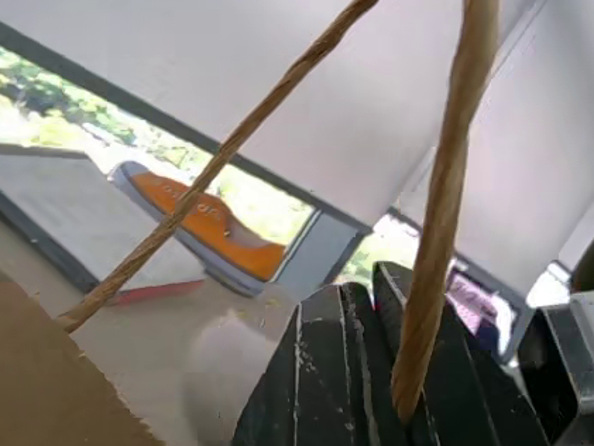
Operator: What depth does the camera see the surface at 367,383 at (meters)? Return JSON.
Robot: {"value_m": 0.064}
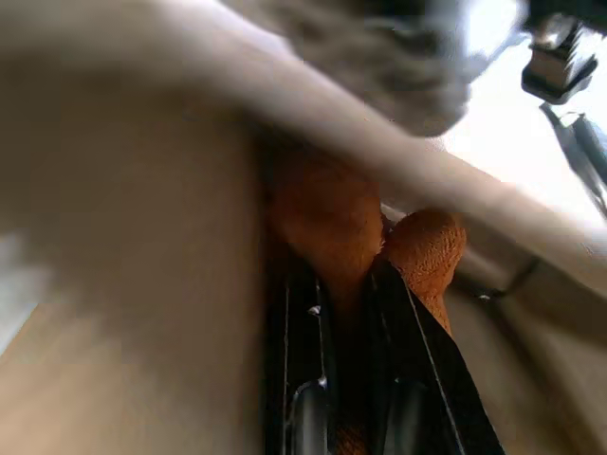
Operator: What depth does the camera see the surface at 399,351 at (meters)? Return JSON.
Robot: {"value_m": 0.066}
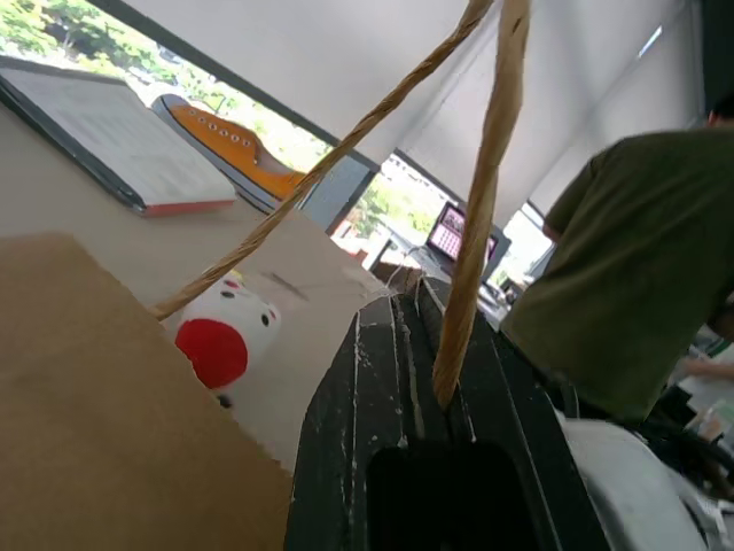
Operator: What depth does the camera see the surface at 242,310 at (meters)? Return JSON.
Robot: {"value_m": 0.320}
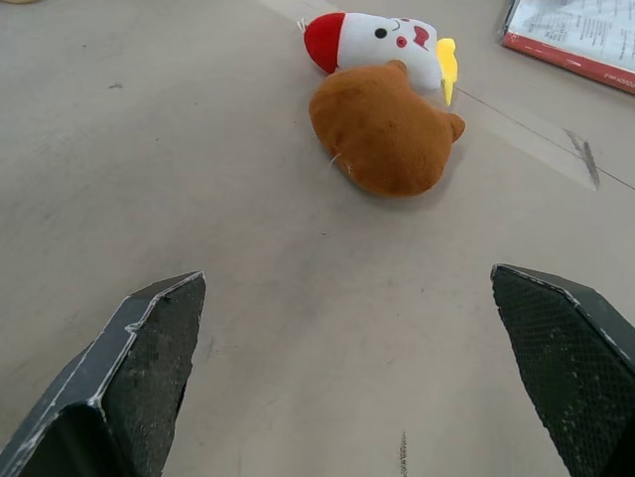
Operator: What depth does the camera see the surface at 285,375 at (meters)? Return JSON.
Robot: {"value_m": 0.183}
